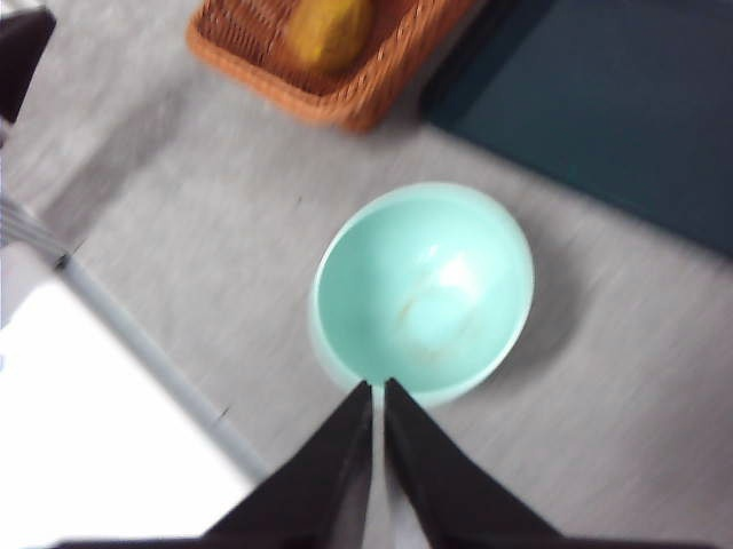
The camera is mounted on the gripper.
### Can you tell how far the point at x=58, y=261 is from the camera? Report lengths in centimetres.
around 46.1 cm

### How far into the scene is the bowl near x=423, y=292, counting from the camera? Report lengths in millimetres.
around 330 mm

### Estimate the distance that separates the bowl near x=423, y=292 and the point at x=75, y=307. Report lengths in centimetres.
around 29.6 cm

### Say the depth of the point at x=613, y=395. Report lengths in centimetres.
around 27.6 cm

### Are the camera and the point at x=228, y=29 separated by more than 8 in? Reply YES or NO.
YES

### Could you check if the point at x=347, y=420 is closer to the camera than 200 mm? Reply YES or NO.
YES

